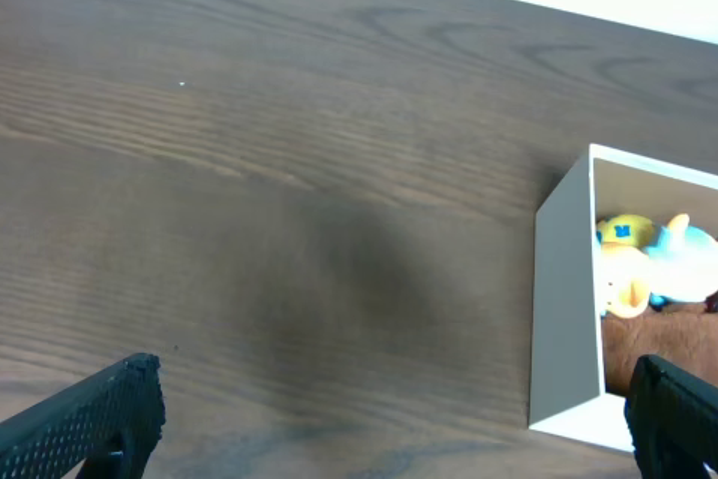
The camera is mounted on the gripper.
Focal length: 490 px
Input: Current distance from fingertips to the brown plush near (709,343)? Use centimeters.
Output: 29.2
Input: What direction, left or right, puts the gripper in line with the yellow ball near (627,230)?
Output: right
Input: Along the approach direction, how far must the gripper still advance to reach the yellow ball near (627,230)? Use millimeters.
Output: 256
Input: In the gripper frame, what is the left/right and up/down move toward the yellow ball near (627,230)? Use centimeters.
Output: right 18.2 and down 10.5
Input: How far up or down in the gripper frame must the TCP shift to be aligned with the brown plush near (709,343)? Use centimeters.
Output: down 13.5
